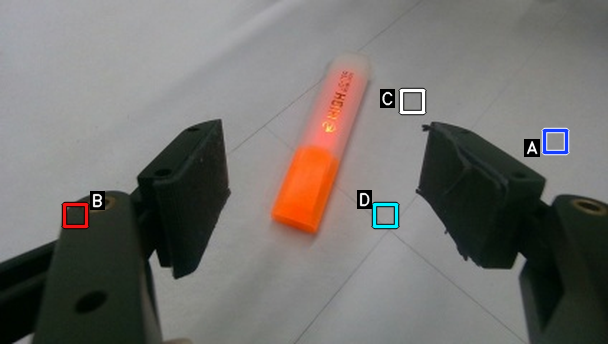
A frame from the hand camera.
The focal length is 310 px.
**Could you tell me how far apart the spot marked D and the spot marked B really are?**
approximately 13.2 cm

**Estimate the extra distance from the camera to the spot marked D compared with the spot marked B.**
approximately 9.2 cm

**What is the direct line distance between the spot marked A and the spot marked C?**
approximately 8.8 cm

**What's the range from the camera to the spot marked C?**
approximately 19.7 cm

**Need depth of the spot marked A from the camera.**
approximately 18.6 cm

